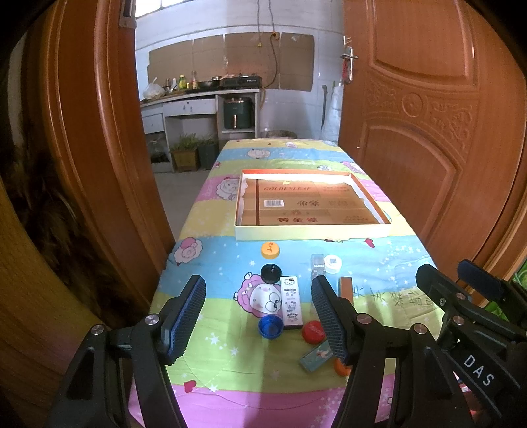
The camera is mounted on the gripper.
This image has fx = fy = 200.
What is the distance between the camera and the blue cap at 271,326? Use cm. 22.3
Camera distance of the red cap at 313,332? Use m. 0.212
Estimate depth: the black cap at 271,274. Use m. 0.287
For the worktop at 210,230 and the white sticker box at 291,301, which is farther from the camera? worktop
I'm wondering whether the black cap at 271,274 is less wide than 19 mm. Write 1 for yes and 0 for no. 0
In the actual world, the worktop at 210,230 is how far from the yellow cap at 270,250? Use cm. 12.4
